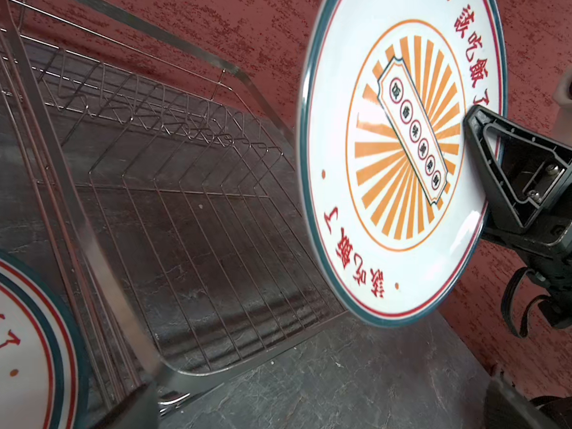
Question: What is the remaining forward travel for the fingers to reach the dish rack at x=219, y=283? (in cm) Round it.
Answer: 22 centimeters

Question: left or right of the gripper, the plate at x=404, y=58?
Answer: right

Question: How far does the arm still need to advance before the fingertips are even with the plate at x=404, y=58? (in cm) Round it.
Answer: 11 centimeters

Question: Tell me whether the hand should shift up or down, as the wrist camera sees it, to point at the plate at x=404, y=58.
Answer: up

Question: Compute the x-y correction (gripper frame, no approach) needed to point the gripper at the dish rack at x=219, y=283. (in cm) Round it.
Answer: left by 10 centimeters; down by 13 centimeters

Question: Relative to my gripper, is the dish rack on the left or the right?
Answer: left

